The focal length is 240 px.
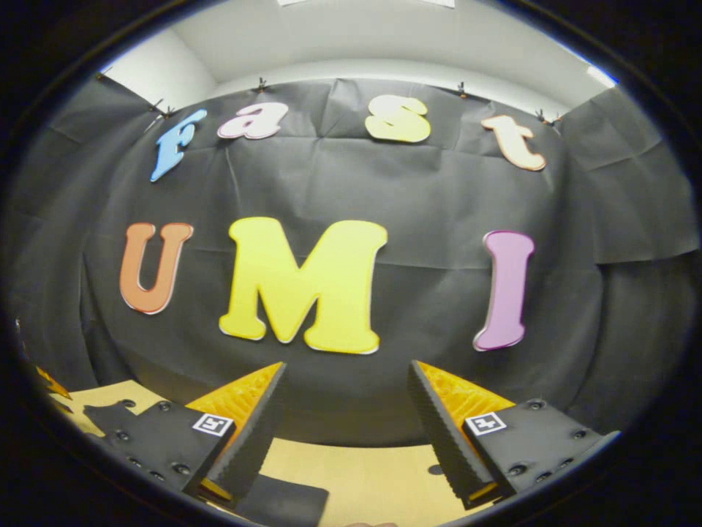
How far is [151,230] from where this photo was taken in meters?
0.56

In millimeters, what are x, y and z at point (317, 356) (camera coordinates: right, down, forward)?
(-74, 237, 485)

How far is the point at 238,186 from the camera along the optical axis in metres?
0.59

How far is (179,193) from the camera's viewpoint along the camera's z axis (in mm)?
595

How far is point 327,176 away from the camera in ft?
1.93

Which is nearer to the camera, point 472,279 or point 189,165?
point 472,279

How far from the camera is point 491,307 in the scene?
48.6cm

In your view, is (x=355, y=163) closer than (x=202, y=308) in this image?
No

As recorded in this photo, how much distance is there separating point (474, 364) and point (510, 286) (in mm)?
235

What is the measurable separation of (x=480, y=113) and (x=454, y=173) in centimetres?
40.0

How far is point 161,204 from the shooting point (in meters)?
0.58

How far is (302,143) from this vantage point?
60.8cm

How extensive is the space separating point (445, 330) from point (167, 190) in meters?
0.98

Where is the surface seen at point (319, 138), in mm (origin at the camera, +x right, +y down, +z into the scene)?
(-92, -426, 611)

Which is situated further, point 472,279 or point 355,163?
point 355,163

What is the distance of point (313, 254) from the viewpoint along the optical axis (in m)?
0.54

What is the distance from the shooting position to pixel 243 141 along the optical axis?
61.8 centimetres

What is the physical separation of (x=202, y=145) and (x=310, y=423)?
3.500 feet

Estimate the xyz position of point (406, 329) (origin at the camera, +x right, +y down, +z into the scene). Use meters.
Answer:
(0.123, 0.166, 0.493)

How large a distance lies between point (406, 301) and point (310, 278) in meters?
0.22

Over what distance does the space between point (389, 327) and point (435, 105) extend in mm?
834
